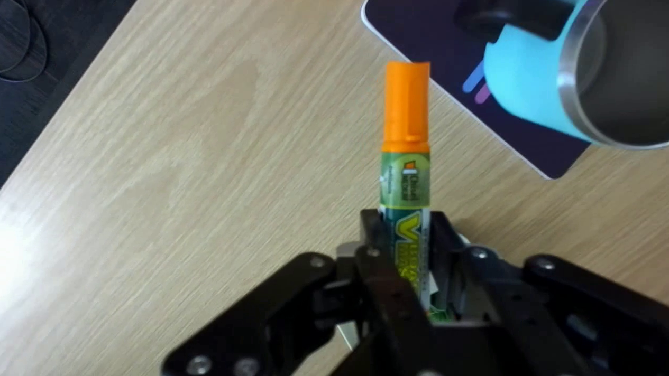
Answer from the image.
### Let me know the depth of the orange cap at (407, 106). (Unit: centimetres) A rough figure will do. Leave out the unit.
15

### Please identify which of point (246, 304) and point (75, 77) is nearest the camera.
point (246, 304)

### What's the straight distance from the orange cap at (407, 106) over to the cup at (531, 77)? (Unit: centimetres) A rough figure will do. Leave out the unit.
12

### Tell me the distance from the viewpoint to the cup at (531, 77). (Unit: centimetres) A rough figure will do. Leave out the unit.
22

### What margin of depth does point (275, 263) have over point (451, 261)? (Unit: centimetres) A rough figure will do. Leave out the unit.
22

